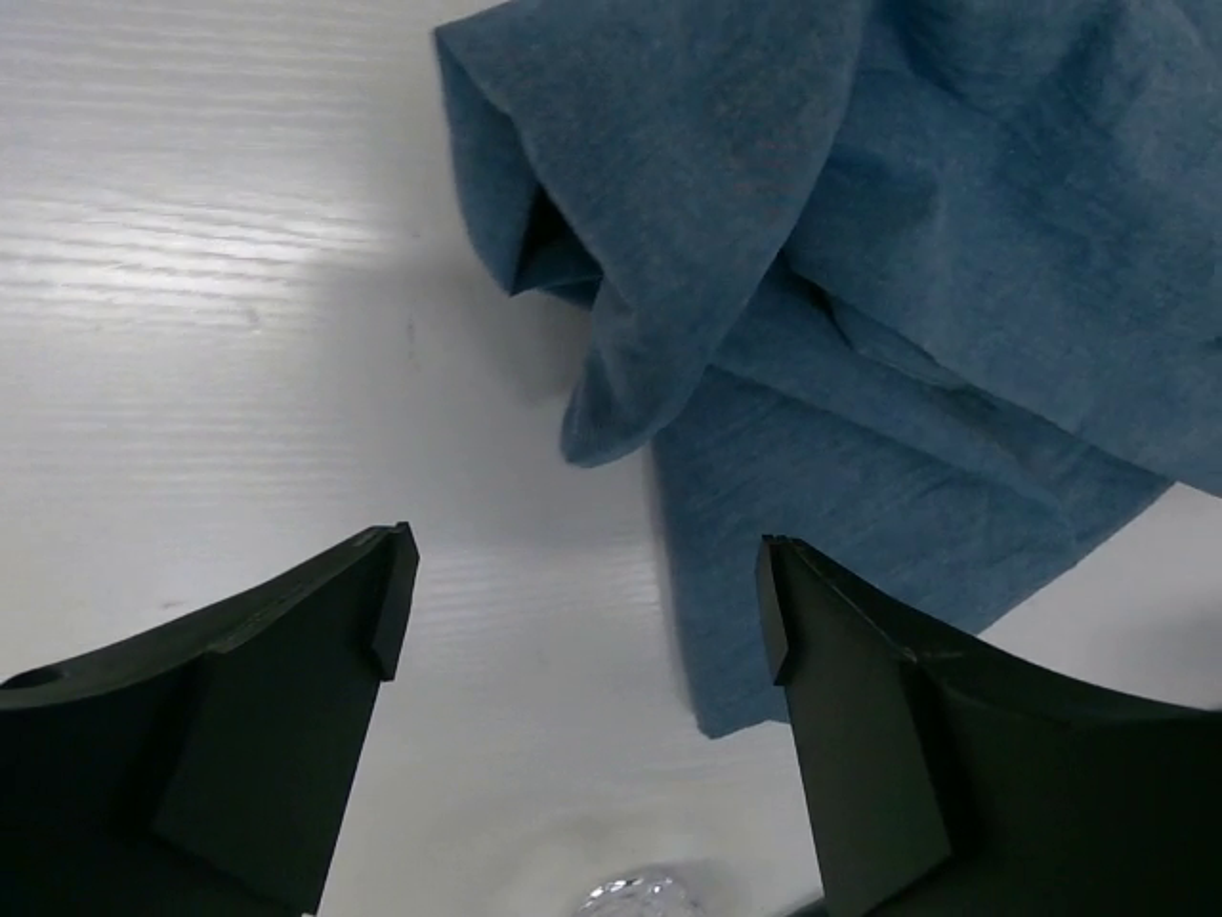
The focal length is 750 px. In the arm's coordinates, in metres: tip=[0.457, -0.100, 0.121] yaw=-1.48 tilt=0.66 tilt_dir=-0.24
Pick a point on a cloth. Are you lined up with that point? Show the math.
Cloth: at (888, 249)
Spot straight below the gripper: (519, 438)
Offset right in the image ≈ 0.090 m
Offset up in the image ≈ 0.059 m
Image right, in the arm's axes = (cos(yaw), sin(yaw)) = (cos(-1.48), sin(-1.48)) = (0.091, -0.996)
Image up, in the arm's axes = (-sin(yaw), cos(yaw)) = (0.996, 0.091)
Move = offset right · image right + offset up · image up = 0.090 · (0.091, -0.996) + 0.059 · (0.996, 0.091) = (0.067, -0.084) m
New position = tip + move = (0.457, -0.100) + (0.067, -0.084) = (0.524, -0.184) m
Distance to move = √(0.067² + (-0.084)²) = 0.107 m
Lined up (within 0.02 m)? 0.107 ≥ 0.02, so no
